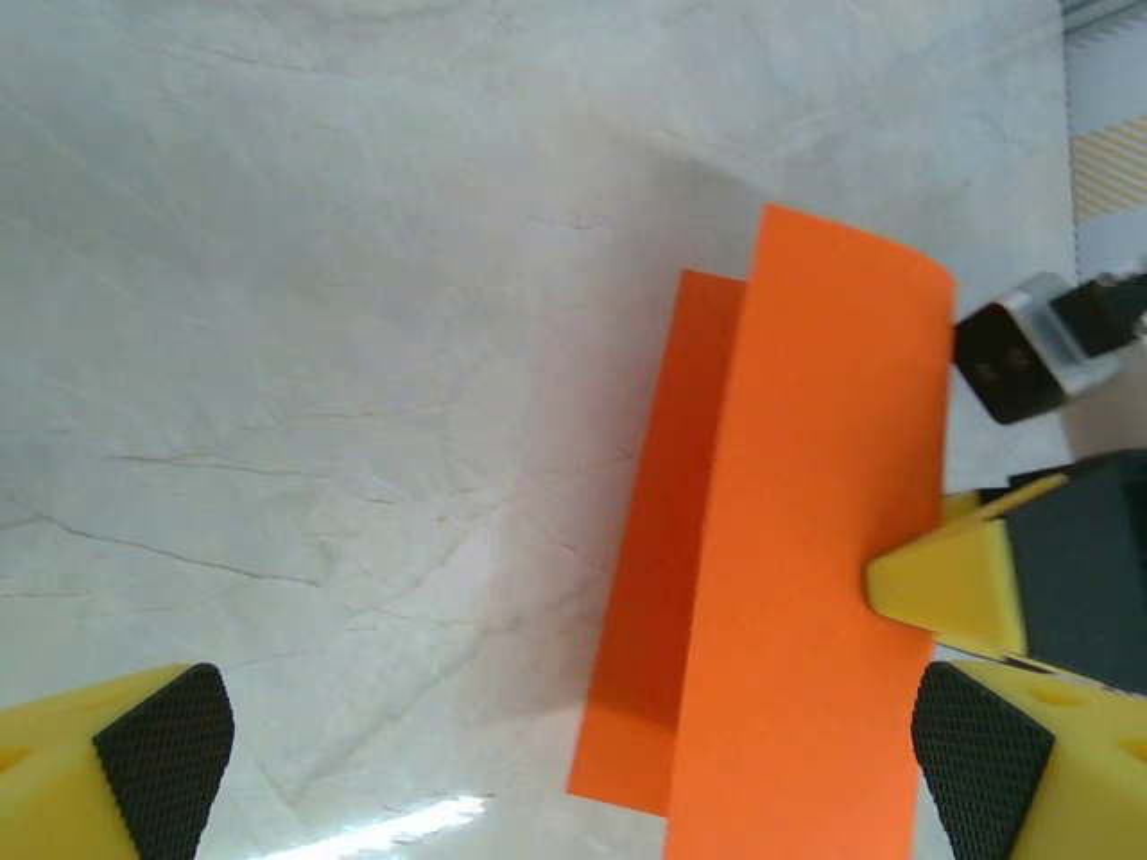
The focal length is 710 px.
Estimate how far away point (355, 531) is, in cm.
18.2
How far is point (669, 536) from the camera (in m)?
0.25
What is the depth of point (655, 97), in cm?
26.9
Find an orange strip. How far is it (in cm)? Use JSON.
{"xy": [622, 762], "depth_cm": 23.3}
